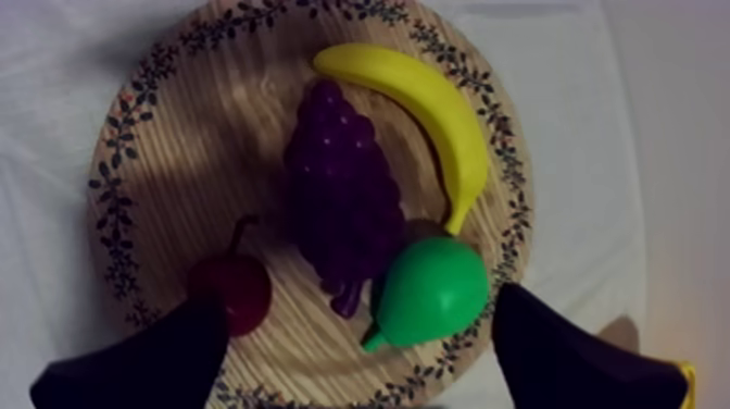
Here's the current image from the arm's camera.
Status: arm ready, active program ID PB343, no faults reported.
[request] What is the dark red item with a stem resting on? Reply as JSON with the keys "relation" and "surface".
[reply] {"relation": "on", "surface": "round wooden board"}
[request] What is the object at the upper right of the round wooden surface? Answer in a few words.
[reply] a yellow toy banana
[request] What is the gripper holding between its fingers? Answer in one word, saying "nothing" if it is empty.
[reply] nothing
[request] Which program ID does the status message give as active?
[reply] The active program ID is PB343.
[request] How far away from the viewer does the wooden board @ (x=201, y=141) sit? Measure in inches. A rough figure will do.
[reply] ~9 inches.
